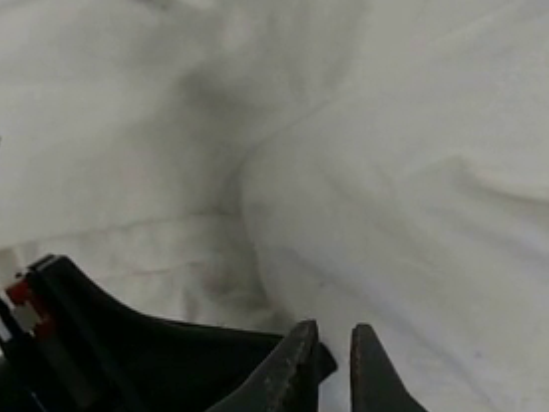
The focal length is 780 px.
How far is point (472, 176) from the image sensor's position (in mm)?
301

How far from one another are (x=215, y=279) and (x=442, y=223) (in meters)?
0.123

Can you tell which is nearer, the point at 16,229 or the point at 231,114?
the point at 231,114

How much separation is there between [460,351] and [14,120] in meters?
0.266

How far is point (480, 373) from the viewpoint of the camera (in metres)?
0.316

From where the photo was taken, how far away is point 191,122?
372mm

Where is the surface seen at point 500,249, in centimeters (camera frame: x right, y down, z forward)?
(8.9, 1.7, 30.1)

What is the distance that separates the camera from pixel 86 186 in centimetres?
41.8

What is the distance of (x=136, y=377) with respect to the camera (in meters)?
0.282

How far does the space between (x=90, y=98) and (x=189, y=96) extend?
2.45 inches

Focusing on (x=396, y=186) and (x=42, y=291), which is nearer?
(x=42, y=291)

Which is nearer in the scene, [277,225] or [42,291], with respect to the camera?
[42,291]

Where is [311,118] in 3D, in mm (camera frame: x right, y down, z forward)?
(16, -37, 337)

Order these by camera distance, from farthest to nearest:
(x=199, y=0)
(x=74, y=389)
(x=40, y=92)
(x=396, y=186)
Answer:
(x=40, y=92)
(x=199, y=0)
(x=396, y=186)
(x=74, y=389)

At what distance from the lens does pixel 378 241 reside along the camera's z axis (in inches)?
13.04

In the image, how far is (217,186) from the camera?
372mm

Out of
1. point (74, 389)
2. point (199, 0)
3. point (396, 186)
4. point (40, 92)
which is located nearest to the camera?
point (74, 389)

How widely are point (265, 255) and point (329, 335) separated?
47mm

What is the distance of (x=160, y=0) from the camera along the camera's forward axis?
1.207 feet

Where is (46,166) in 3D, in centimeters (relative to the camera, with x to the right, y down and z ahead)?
(-11.9, -2.1, 43.0)

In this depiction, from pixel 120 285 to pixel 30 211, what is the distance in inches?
2.75

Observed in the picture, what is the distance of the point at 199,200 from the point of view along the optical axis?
38.0 centimetres

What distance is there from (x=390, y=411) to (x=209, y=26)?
0.282 m
